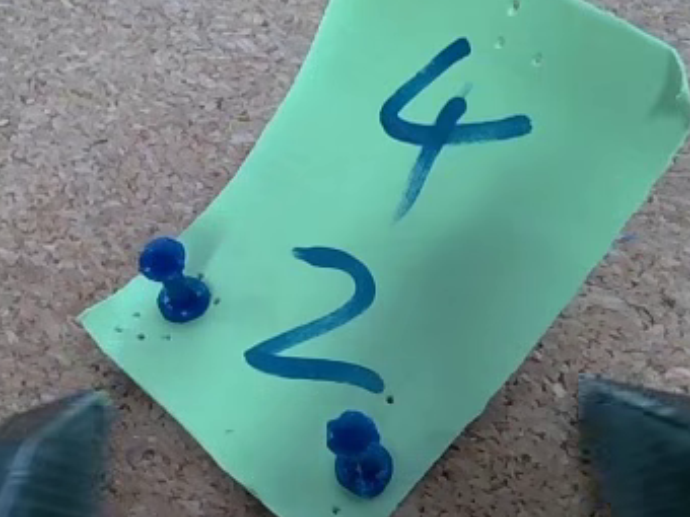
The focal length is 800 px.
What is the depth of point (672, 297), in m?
0.117
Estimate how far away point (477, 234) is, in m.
0.123
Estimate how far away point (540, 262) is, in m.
0.120
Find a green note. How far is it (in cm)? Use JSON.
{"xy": [477, 185], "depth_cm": 12.6}
